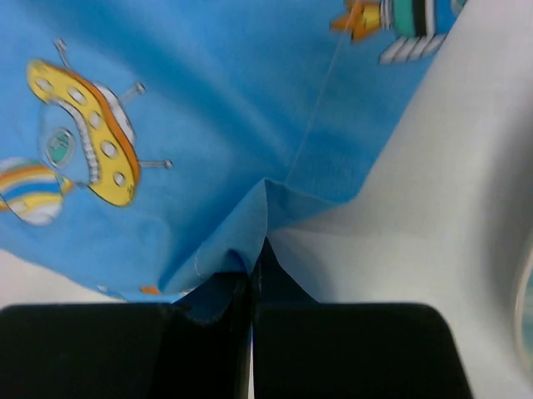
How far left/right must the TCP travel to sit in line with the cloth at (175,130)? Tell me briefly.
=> Close to 3.3 cm left.
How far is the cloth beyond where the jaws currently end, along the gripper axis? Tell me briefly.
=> About 2.8 cm.
